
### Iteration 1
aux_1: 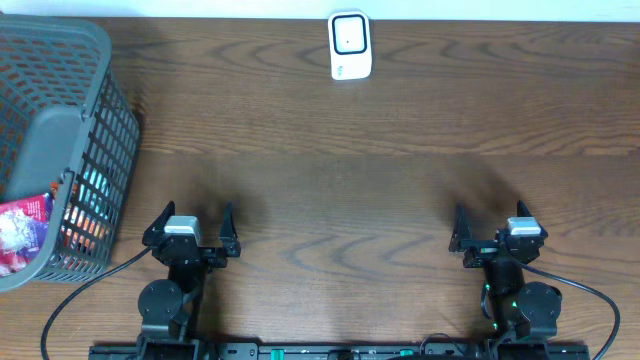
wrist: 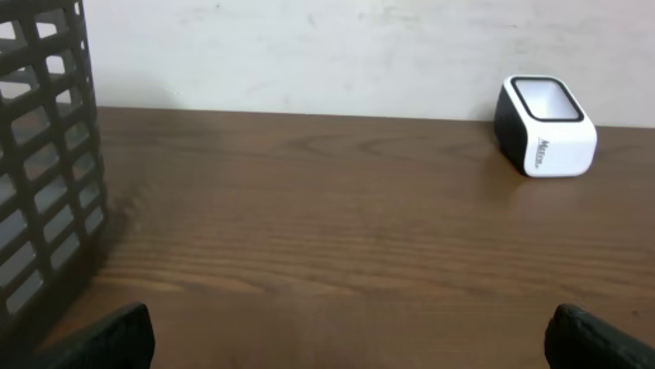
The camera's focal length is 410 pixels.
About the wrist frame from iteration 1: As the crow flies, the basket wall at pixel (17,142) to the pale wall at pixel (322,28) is 16.3 inches.

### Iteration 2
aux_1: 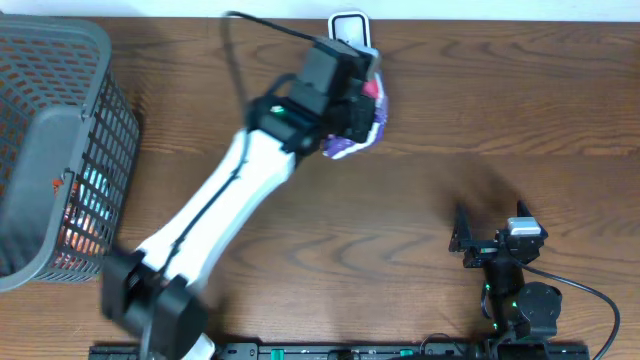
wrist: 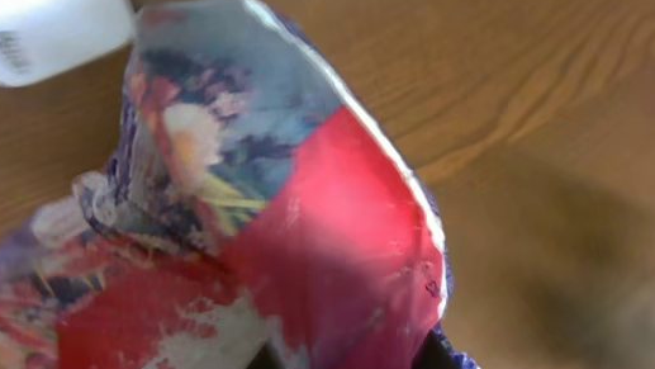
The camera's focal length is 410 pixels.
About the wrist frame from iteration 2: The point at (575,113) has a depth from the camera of 14.6 inches.
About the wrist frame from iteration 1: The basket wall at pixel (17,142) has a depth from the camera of 8.9 inches.
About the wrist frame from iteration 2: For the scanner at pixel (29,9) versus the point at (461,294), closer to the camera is the scanner at pixel (29,9).
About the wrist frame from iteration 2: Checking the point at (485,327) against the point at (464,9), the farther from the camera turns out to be the point at (464,9).
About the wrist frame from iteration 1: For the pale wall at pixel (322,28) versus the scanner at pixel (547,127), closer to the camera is the scanner.
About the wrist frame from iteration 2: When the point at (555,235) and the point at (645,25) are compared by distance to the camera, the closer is the point at (555,235).
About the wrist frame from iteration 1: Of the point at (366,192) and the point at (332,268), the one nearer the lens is the point at (332,268).
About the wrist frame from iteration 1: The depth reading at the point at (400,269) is 13.6 inches.
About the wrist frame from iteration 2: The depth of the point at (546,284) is 12.7 inches.
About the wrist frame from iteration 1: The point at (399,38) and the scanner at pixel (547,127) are 9.0 inches apart.
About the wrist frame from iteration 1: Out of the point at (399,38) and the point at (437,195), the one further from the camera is the point at (399,38).
